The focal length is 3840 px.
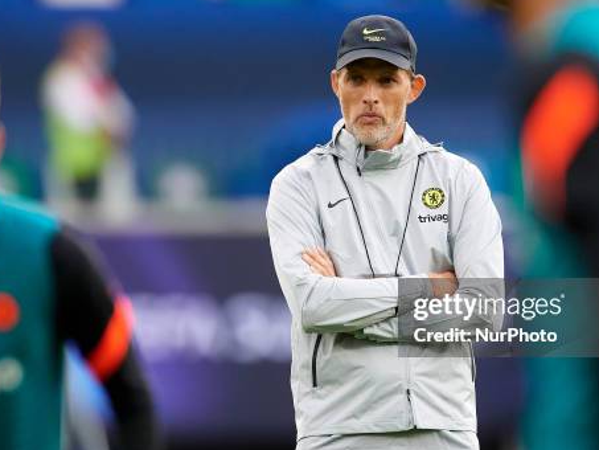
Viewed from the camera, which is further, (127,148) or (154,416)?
(127,148)

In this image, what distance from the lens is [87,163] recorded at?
104 ft

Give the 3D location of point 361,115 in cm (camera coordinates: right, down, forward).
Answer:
(11, -19, 666)

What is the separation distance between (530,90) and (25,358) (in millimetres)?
2686

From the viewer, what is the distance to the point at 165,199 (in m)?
37.0

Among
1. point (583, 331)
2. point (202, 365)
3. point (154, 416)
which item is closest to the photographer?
point (583, 331)

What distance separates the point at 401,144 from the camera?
6.82 metres

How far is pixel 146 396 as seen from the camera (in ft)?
28.9

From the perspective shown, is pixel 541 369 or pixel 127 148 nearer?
pixel 541 369

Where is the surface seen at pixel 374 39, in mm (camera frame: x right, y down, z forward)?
(130, -322, 6648)

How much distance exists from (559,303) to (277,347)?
16.2 meters

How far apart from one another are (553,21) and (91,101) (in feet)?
87.7

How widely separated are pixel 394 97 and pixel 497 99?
30619mm

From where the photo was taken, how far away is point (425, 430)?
22.0 feet

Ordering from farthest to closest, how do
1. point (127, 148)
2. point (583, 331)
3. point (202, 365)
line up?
1. point (127, 148)
2. point (202, 365)
3. point (583, 331)

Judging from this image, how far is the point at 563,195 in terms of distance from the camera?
6.02 metres

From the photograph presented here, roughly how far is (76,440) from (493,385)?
250 cm

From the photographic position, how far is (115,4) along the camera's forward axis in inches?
1488

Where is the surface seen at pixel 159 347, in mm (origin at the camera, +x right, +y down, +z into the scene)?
(-822, 718, 22537)

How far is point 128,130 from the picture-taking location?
3786 cm

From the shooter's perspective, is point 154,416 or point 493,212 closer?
point 493,212

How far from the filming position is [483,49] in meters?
37.7

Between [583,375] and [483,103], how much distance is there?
30752mm
